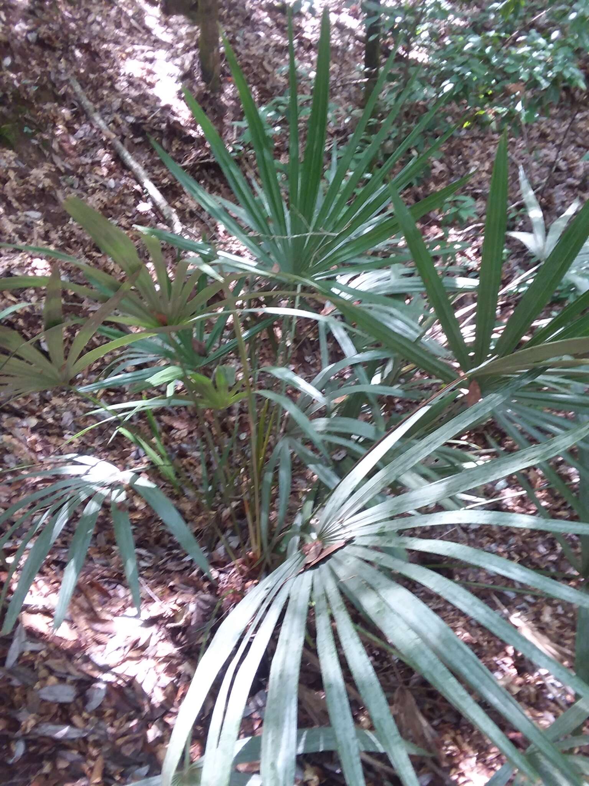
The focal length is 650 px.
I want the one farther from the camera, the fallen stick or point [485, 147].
Point [485, 147]

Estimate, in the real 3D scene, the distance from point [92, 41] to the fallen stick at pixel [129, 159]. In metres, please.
0.44 m

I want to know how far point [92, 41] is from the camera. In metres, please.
1.85 m

